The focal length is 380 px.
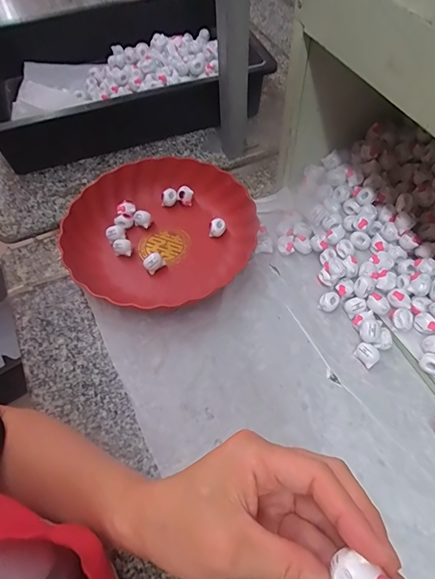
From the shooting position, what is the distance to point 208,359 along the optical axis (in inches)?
17.33

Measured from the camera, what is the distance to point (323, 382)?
16.61 inches

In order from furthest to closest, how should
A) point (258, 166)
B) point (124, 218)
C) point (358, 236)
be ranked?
point (258, 166) → point (124, 218) → point (358, 236)

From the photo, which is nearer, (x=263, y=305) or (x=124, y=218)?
(x=263, y=305)

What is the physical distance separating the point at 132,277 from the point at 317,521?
0.372 m

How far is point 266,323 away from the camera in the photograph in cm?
46.1

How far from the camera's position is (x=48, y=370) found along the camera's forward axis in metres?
0.447

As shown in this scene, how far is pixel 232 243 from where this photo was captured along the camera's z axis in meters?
0.522

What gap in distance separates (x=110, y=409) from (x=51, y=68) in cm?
72.9

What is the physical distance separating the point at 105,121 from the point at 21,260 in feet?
0.822

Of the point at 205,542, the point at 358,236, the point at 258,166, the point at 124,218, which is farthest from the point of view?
the point at 258,166

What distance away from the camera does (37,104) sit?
0.607 metres

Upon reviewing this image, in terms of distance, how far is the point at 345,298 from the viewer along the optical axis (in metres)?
0.466

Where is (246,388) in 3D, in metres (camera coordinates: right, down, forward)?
(0.032, 0.109, 0.423)

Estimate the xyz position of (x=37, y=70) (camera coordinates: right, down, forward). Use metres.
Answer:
(-0.358, -0.436, 0.766)

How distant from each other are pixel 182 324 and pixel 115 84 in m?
0.457

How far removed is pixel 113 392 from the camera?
0.430 metres

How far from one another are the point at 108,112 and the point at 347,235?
39.5cm

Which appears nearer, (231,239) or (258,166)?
(231,239)

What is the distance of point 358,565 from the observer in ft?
0.555

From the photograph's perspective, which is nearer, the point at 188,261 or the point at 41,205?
the point at 188,261

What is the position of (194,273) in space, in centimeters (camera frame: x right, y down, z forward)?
(-3.1, -2.1, 51.2)

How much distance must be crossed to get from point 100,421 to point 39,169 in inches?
16.98
